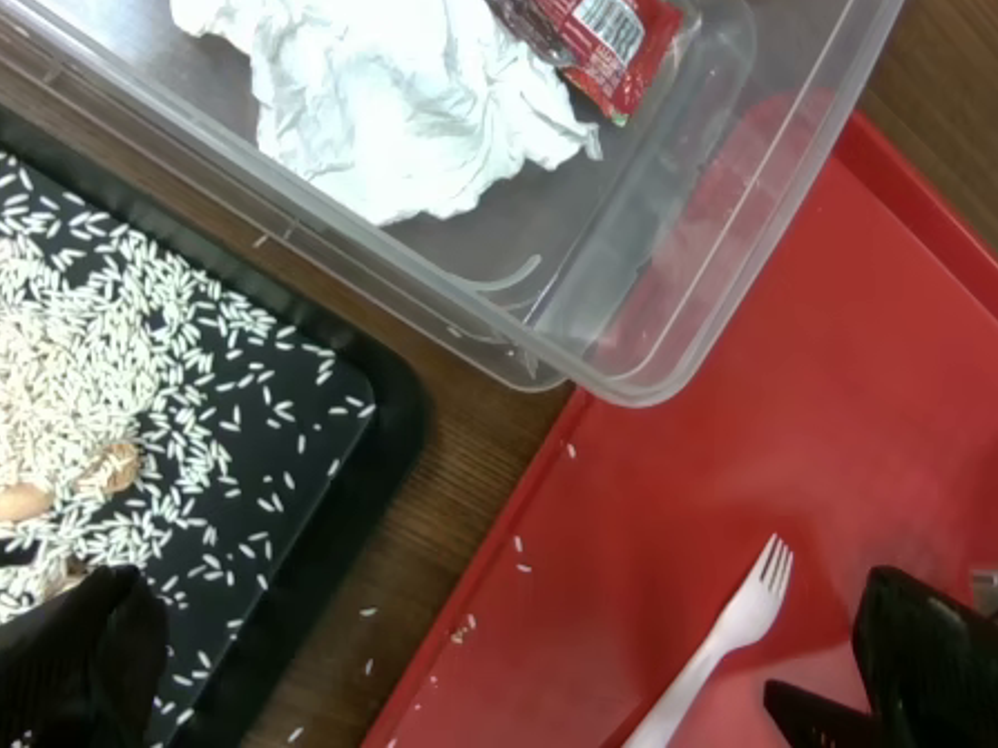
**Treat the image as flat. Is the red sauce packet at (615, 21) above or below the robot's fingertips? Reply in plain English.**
The red sauce packet at (615, 21) appears above the robot's fingertips in the image.

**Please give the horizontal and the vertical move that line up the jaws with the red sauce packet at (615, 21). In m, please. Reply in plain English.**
About 0.040 meters right and 0.063 meters up.

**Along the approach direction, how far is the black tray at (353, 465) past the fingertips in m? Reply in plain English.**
Around 0.148 meters forward.

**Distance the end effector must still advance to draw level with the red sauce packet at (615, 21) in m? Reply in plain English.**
Still 0.227 meters.

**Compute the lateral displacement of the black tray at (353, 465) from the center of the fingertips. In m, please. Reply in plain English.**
Roughly 0.057 meters left for the black tray at (353, 465).

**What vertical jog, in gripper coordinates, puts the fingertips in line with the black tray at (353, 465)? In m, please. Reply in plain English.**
The gripper's vertical error to the black tray at (353, 465), expressed in its own frame, is 0.083 meters down.

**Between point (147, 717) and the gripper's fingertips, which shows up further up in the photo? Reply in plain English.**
The gripper's fingertips are further up in the photo.

